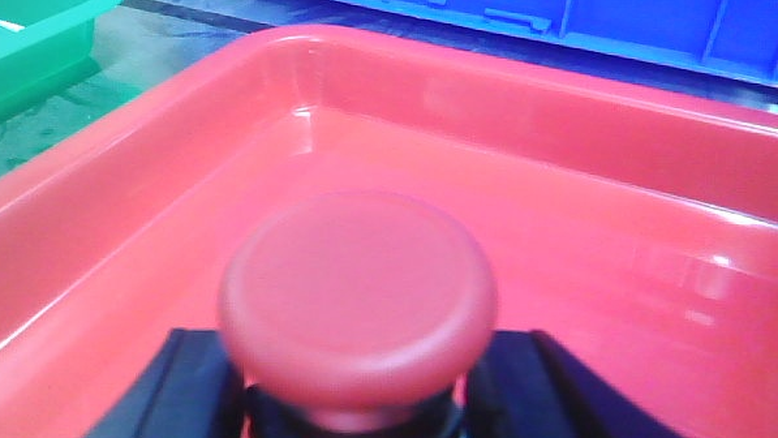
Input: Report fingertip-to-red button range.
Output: 0.039 m
